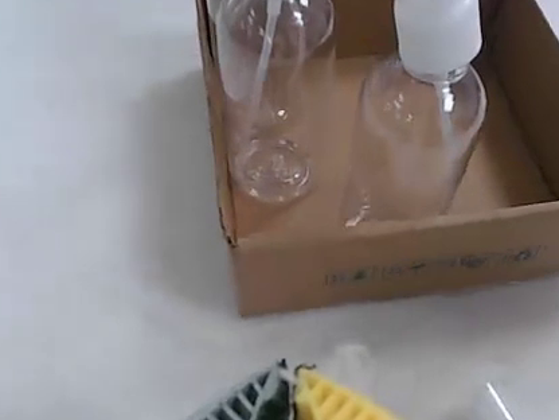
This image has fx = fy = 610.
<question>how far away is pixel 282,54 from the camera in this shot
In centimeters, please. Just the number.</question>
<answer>23.6</answer>
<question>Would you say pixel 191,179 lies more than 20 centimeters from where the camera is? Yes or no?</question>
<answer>Yes</answer>
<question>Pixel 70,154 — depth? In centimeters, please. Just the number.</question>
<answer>33.8</answer>
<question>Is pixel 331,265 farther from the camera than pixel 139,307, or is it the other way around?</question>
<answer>pixel 139,307</answer>
